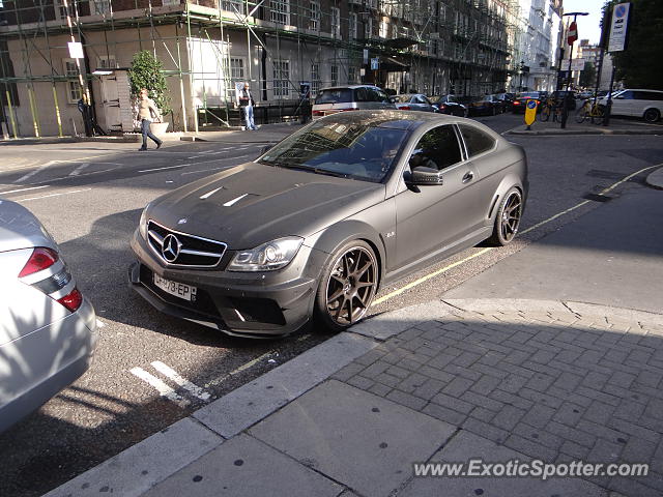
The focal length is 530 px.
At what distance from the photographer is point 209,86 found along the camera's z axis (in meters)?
23.2

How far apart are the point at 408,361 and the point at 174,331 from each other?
181 cm

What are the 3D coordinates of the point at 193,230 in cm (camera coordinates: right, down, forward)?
(-99, -13, 378)

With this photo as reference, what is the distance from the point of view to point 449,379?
3.23 m

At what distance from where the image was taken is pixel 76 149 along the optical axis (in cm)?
1841

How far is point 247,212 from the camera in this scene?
387cm

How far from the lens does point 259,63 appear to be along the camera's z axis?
2531 centimetres

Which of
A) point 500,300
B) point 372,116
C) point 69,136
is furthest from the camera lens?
point 69,136

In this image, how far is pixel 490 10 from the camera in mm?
61469

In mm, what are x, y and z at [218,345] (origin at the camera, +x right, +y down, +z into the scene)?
(-826, 705, 3854)

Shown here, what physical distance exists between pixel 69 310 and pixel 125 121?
20.5 meters

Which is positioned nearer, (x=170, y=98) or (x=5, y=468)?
(x=5, y=468)

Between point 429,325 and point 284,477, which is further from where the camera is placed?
point 429,325

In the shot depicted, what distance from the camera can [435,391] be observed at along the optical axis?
3.10m

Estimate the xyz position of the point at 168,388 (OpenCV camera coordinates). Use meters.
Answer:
(-1.02, 0.87, 3.29)

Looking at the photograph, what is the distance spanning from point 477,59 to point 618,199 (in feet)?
176

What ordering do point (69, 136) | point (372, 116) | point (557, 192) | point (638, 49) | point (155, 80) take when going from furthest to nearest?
1. point (638, 49)
2. point (69, 136)
3. point (155, 80)
4. point (557, 192)
5. point (372, 116)

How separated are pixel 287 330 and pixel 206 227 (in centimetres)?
93

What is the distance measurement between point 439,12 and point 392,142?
151 ft

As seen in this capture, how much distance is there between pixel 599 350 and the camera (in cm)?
362

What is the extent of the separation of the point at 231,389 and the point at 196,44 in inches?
855

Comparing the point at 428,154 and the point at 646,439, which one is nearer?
the point at 646,439

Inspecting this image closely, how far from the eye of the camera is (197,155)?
49.5 ft
